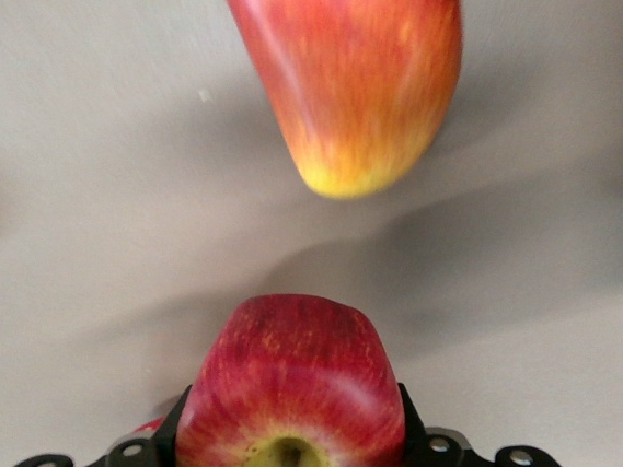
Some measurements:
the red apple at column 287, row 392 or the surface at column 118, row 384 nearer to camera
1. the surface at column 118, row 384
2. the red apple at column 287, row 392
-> 2. the red apple at column 287, row 392
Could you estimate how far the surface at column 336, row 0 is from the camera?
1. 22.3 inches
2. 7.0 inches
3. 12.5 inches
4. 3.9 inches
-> 4. 3.9 inches
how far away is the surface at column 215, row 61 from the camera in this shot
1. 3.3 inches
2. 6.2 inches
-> 2. 6.2 inches
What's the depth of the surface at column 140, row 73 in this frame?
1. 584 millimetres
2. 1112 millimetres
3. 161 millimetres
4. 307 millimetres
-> 3. 161 millimetres
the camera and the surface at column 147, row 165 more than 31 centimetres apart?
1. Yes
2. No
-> 2. No
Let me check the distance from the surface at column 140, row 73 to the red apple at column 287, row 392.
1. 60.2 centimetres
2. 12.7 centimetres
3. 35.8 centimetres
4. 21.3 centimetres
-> 2. 12.7 centimetres
